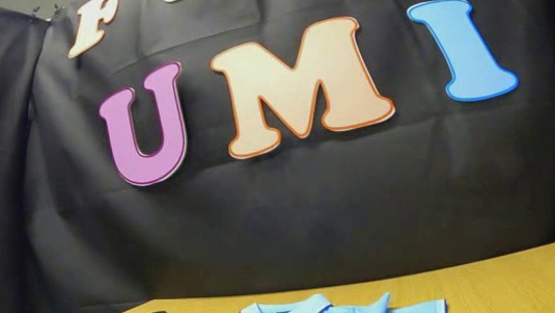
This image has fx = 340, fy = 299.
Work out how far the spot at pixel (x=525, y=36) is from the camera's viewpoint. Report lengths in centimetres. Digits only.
55.0
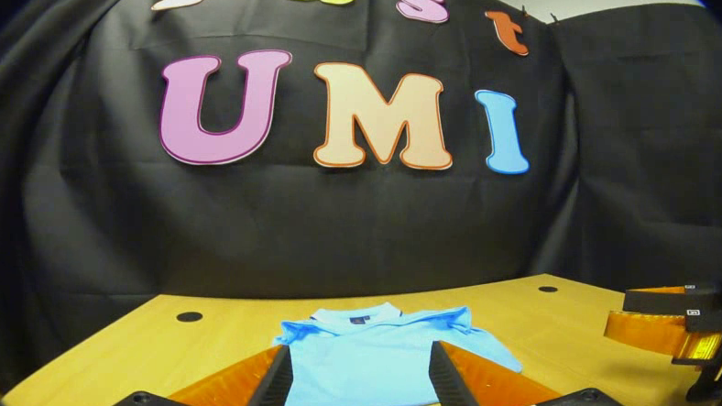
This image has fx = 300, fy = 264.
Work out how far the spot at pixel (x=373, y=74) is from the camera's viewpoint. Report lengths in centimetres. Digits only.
67.7
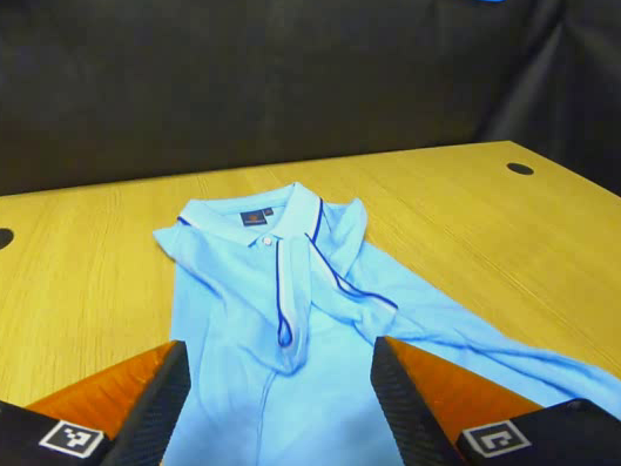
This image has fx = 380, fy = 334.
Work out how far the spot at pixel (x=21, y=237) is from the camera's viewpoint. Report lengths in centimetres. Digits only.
33.6
